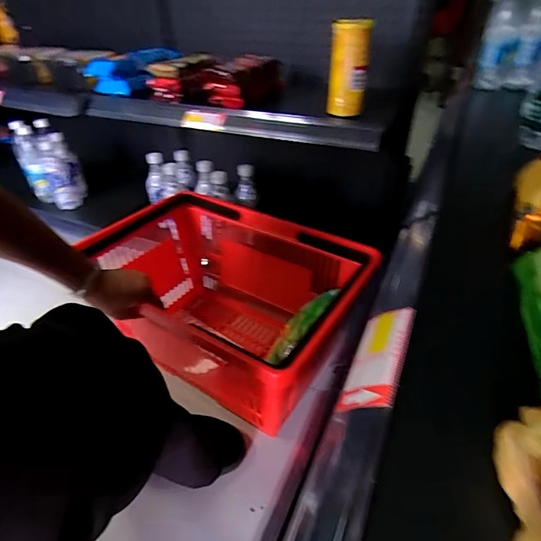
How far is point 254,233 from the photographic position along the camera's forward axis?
77.0cm

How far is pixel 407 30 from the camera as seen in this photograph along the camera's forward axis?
0.795 metres

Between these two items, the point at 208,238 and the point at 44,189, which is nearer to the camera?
the point at 208,238

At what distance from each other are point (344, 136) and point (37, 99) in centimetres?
81.4

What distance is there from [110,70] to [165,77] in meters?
0.145

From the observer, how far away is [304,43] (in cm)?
94.9

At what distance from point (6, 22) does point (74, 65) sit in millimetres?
1028

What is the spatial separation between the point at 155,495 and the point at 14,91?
1103mm

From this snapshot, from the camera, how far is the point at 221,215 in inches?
31.65

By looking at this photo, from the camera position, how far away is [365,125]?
2.211 feet

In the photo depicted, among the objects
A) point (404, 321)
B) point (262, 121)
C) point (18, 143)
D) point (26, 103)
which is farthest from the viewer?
point (18, 143)

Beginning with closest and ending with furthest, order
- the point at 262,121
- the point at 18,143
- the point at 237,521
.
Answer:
the point at 237,521
the point at 262,121
the point at 18,143

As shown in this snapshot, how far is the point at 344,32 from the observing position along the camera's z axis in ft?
2.081

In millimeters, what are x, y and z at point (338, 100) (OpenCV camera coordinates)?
(130, -323, 705)

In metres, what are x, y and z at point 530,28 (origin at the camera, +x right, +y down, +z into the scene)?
(0.570, -0.530, 0.814)

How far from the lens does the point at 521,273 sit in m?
0.272

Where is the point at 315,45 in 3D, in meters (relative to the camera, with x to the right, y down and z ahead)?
(0.106, -0.531, 0.876)

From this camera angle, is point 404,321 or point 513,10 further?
point 513,10

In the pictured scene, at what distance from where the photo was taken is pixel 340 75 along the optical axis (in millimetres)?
703

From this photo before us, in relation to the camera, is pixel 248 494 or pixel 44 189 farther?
pixel 44 189

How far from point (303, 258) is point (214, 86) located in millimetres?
399

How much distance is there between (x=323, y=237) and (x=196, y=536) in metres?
0.502

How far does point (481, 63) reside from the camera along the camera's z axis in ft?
3.018
